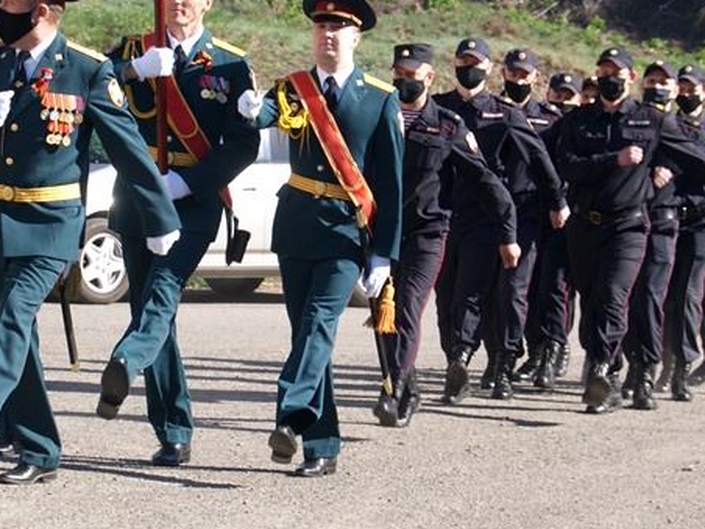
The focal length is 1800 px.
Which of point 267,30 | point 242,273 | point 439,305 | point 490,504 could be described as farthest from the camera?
point 267,30

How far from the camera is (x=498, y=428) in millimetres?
9957

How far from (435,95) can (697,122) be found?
2.17 meters

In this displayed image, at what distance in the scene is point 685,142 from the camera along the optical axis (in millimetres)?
11065

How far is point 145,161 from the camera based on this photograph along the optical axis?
24.4ft

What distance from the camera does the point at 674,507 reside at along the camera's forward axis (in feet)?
25.9

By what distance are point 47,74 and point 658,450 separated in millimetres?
3931

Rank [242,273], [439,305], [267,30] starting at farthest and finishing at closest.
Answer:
[267,30] > [242,273] > [439,305]

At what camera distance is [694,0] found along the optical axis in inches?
1800

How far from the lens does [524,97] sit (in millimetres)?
11266

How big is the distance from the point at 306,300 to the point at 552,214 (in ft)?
9.66

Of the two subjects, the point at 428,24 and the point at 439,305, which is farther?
the point at 428,24

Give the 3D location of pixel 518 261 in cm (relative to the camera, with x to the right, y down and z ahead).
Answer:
(100, -2, 1101)

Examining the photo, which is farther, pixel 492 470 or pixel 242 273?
pixel 242 273

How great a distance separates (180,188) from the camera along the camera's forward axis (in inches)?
310

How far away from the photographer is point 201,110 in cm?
798

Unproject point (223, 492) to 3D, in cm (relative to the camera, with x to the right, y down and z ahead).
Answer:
(-54, 96, 767)

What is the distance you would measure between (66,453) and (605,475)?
2.52 meters

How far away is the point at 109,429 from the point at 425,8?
3649 centimetres

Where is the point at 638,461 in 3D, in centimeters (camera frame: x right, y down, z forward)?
(141, 96, 909)

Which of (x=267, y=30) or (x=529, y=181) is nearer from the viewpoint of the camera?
(x=529, y=181)

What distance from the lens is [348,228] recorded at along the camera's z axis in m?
8.08

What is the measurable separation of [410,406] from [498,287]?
164 centimetres
